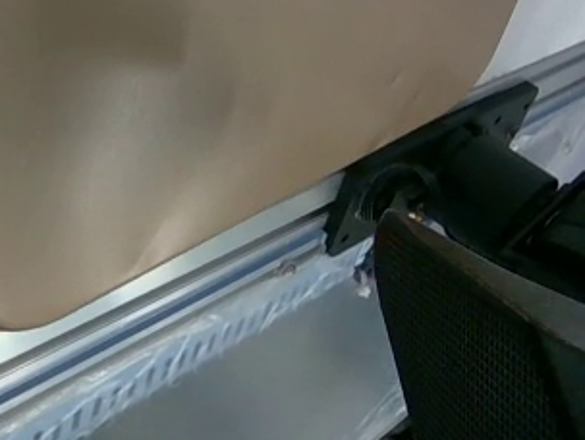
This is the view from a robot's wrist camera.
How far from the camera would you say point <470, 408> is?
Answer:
Estimated at 4.4 inches.
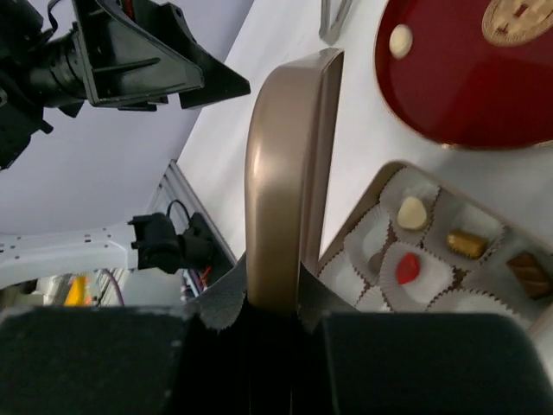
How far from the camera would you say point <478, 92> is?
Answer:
Estimated at 13.4 inches.
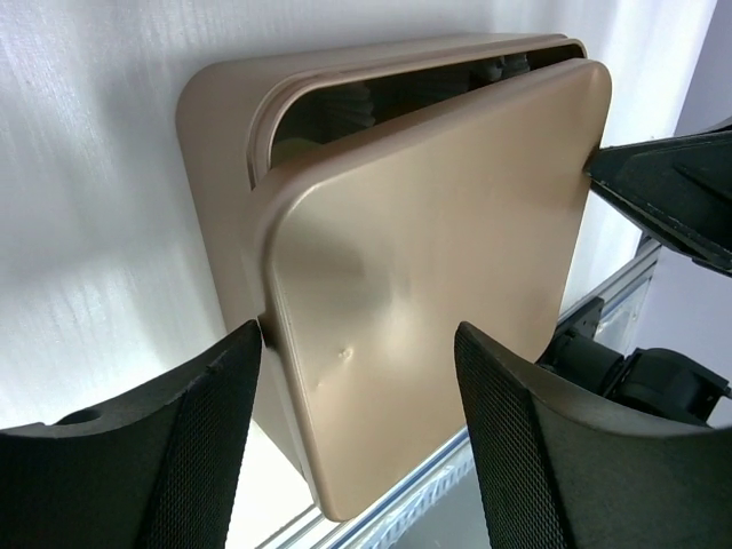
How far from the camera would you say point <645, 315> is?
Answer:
Estimated at 29.0 inches.
